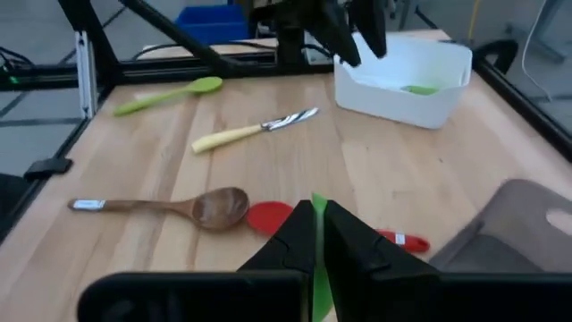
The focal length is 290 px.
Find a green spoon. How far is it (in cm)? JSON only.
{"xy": [207, 84], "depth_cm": 54.6}
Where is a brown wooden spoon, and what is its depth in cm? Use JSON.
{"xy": [217, 209], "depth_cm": 33.7}
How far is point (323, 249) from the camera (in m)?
0.093
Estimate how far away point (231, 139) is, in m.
0.444
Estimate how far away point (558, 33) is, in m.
2.556
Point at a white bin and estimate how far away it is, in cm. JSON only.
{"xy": [424, 63], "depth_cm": 50.4}
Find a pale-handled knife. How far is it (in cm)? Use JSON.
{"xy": [211, 141], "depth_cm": 43.3}
